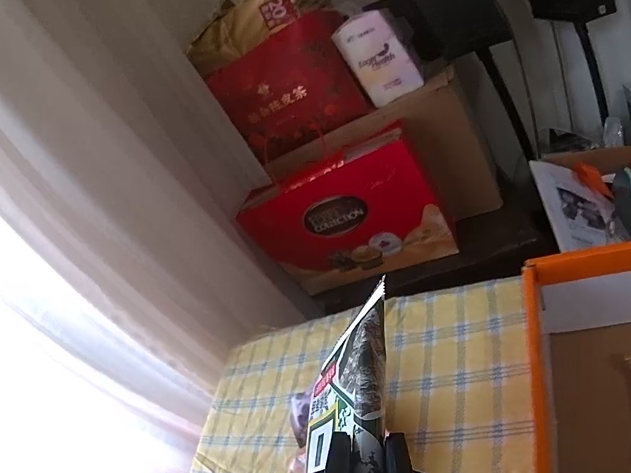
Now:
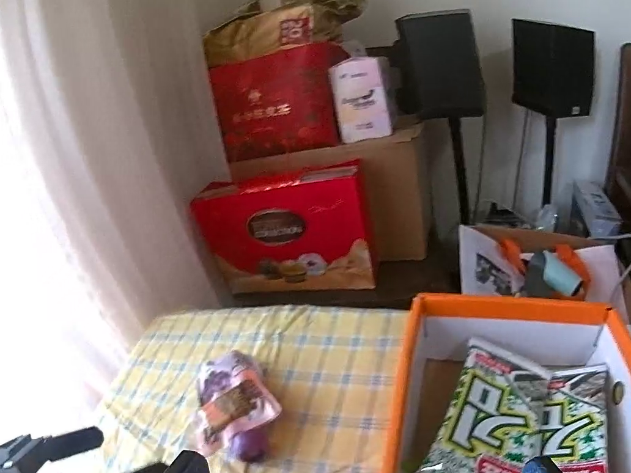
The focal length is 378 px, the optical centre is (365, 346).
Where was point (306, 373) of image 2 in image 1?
[413, 381]
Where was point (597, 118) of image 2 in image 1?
[623, 13]
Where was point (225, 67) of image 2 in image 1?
[221, 72]
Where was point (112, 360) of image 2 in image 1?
[198, 404]
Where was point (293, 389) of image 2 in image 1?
[401, 404]
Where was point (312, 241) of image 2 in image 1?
[378, 220]
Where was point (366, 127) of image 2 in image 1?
[394, 84]
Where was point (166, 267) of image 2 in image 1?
[229, 292]
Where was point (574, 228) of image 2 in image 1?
out of view
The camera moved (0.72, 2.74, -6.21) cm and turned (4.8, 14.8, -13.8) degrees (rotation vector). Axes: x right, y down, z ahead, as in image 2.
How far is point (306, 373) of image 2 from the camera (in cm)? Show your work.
In image 1: (413, 381)
Lens distortion: small
Without the rotation = (413, 381) rotated by (-4.8, -14.8, 13.8) degrees = (302, 412)
Parallax in y = 412 - 373 = 39 px
Pixels from centre = 412 - 346 = 66 px
Depth = (focal length * move down - pixels from centre * move ahead) / parallax = (378 * 2.74 - 66 * (-6.21)) / 39 = (1035.72 - (-409.86)) / 39 = 1445.58 / 39 = 37.1 cm
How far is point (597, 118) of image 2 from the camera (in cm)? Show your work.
In image 1: (623, 13)
Lens distortion: too large to triangulate
Depth by eye ~ 72.2 cm
